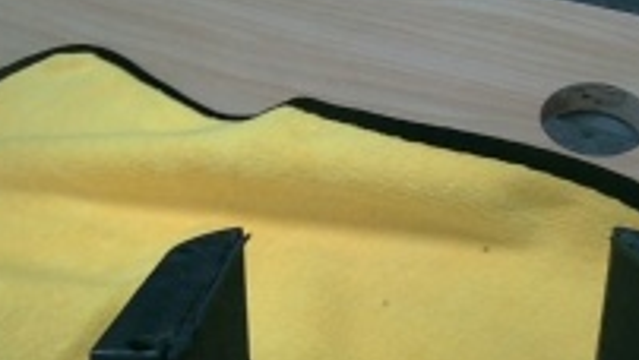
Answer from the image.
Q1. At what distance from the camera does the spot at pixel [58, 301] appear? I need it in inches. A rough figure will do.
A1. About 10 in.

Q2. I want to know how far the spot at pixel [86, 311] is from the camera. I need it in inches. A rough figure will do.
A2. About 10 in.

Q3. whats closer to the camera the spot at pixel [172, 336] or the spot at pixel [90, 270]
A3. The spot at pixel [172, 336].

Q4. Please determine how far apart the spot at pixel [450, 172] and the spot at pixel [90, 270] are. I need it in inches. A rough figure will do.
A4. About 6 in.

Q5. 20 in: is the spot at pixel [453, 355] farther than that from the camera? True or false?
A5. False.

